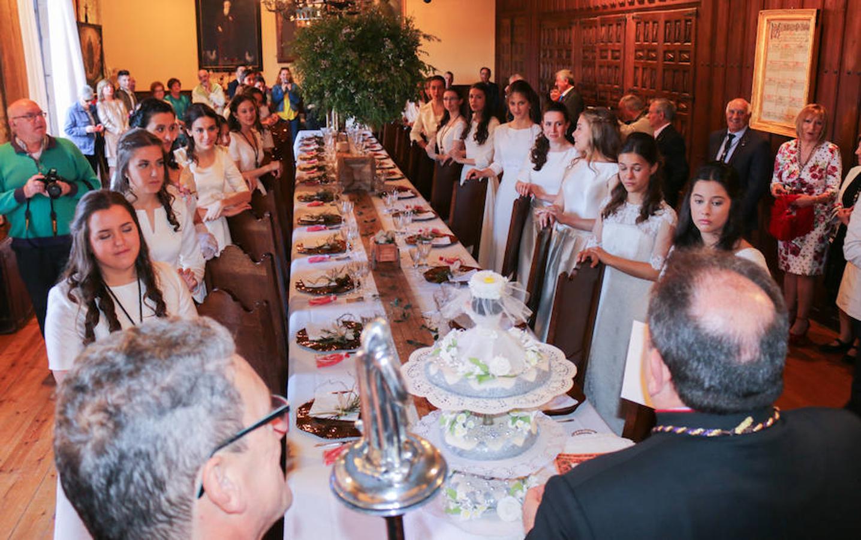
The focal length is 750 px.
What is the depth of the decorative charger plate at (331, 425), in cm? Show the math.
Endpoints: (298, 407), (357, 437)
Actual span ≈ 21.1 cm
Apparent span = √((357 − 298)² + (437 − 407)²) = 66 px
Depth = focal length × actual span ÷ apparent span = 750 × 21.1 ÷ 66 = 239.8 cm
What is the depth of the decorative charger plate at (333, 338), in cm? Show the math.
Endpoints: (295, 338), (360, 334)
Actual span ≈ 26.5 cm
Apparent span = √((360 − 295)² + (338 − 334)²) = 65 px
Depth = focal length × actual span ÷ apparent span = 750 × 26.5 ÷ 65 = 305.8 cm
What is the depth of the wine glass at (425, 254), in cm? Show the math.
Endpoints: (425, 240), (420, 265)
Actual span ≈ 13.7 cm
Apparent span = √((425 − 420)² + (265 − 240)²) = 25 px
Depth = focal length × actual span ÷ apparent span = 750 × 13.7 ÷ 25 = 411.0 cm
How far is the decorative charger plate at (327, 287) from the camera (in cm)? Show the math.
Endpoints: (296, 290), (356, 282)
Actual span ≈ 30.5 cm
Apparent span = √((356 − 296)² + (290 − 282)²) = 61 px
Depth = focal length × actual span ÷ apparent span = 750 × 30.5 ÷ 61 = 375.0 cm
